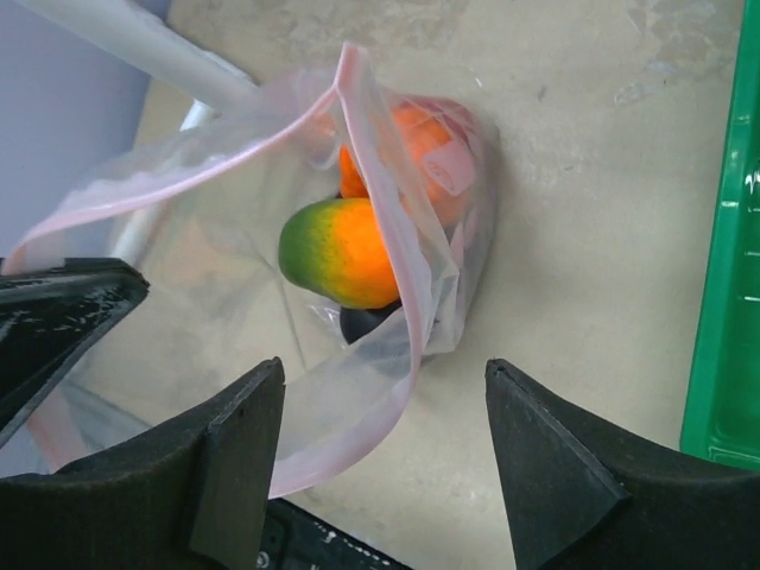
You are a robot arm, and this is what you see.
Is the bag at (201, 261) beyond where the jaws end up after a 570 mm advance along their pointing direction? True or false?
false
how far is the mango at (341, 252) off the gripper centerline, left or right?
24 mm left
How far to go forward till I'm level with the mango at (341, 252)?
118 mm
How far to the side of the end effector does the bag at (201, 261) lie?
194 mm left
